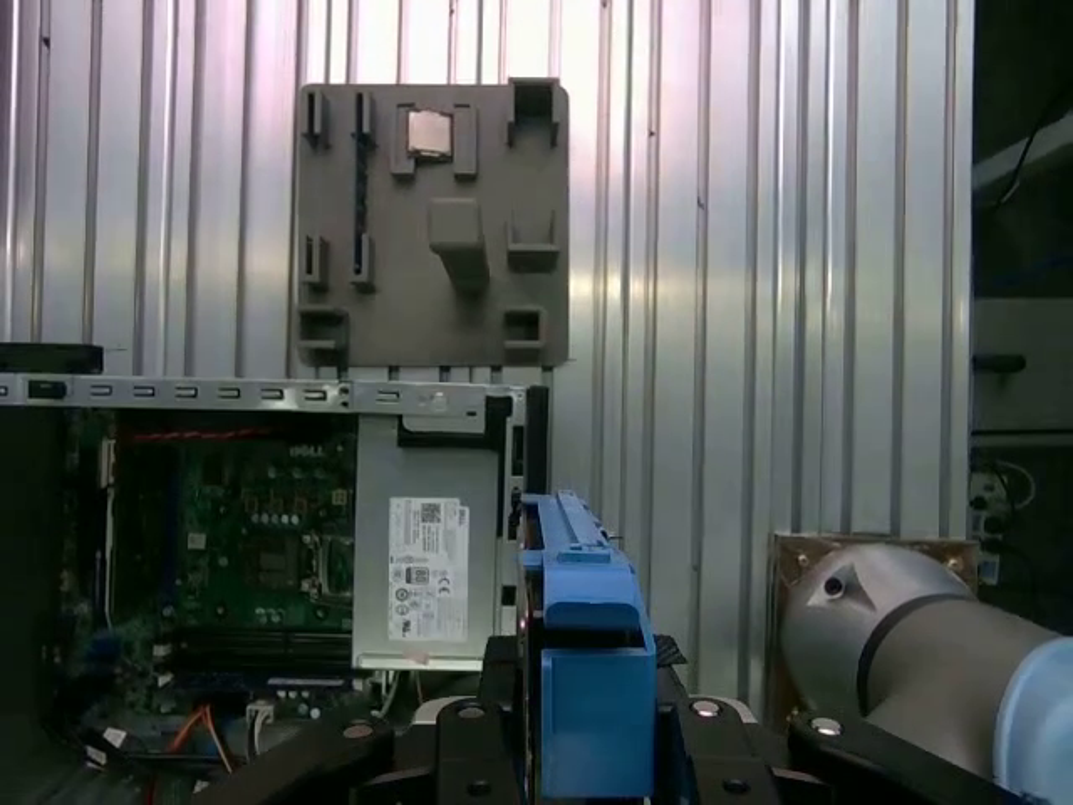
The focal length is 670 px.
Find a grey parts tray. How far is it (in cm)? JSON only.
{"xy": [453, 297], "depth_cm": 51.3}
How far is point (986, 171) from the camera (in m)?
1.294
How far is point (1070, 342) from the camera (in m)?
0.980
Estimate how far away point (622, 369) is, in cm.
52.5
